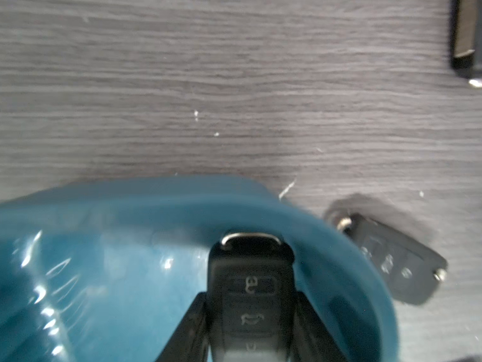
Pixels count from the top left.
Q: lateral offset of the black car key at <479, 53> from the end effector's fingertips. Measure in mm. 98 mm right.
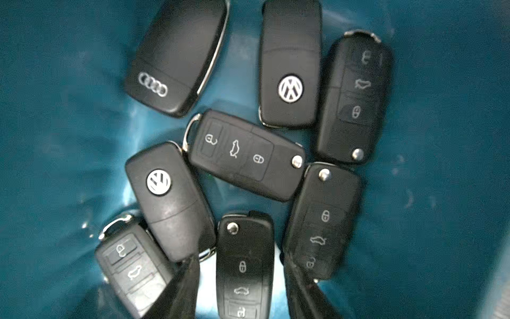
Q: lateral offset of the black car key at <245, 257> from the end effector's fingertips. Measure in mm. 2 mm left.
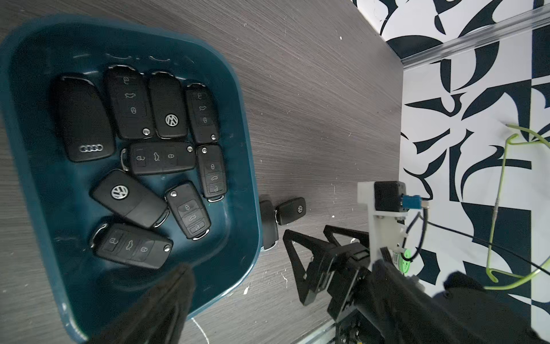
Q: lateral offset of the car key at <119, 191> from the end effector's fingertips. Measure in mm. 150 mm left.
